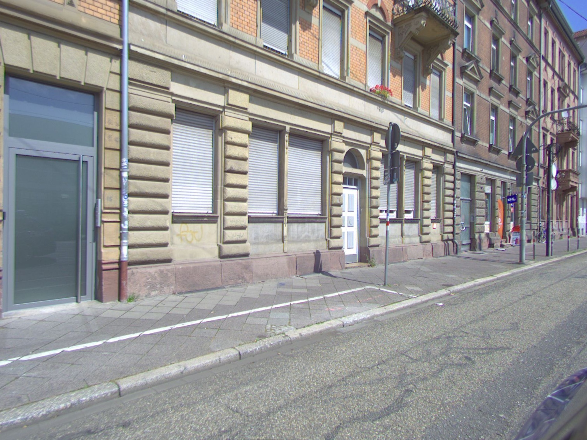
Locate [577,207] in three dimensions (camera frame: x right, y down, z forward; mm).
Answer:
(24013, -1052, 32849)

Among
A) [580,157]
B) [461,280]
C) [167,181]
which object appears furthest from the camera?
[580,157]

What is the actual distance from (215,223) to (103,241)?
87.0 inches

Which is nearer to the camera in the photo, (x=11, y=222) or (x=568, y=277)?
(x=11, y=222)

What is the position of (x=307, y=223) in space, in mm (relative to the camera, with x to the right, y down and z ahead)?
(331, 83, 9213)

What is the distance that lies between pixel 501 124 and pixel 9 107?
66.9 ft

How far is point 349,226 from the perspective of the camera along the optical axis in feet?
35.8

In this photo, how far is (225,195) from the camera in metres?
7.32

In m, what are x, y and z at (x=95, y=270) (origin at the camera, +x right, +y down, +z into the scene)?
(-3.27, 0.81, 5.81)

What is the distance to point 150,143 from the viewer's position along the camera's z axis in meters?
6.19

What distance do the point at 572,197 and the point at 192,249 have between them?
34588 mm

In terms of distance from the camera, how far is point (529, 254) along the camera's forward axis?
1550cm

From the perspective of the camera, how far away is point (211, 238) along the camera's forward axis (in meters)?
7.24

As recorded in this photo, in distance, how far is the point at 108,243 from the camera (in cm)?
574

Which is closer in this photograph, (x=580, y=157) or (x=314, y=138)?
(x=314, y=138)

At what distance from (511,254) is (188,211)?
13879 millimetres

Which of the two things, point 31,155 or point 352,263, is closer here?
point 31,155

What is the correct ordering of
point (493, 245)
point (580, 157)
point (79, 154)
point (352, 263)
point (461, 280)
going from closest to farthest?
point (79, 154)
point (461, 280)
point (352, 263)
point (493, 245)
point (580, 157)

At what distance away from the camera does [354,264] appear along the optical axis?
10334 millimetres

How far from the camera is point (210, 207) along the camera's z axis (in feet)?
24.4

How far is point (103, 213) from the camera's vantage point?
570 centimetres

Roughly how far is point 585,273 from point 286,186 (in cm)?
894

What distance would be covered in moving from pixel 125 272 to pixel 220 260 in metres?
1.96
